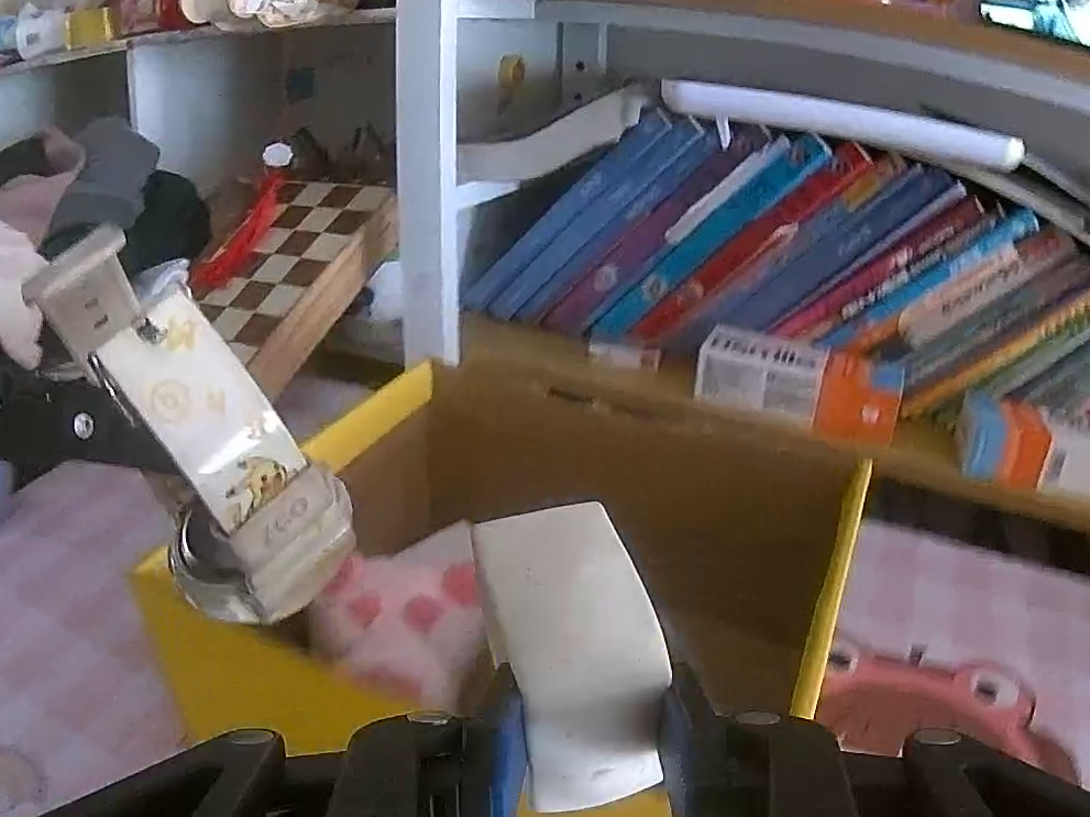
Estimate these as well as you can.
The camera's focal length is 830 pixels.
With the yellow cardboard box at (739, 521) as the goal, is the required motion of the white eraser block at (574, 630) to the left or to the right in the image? right
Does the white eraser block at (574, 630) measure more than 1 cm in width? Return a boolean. true
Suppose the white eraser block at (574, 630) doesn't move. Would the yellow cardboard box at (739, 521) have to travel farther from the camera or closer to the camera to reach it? closer
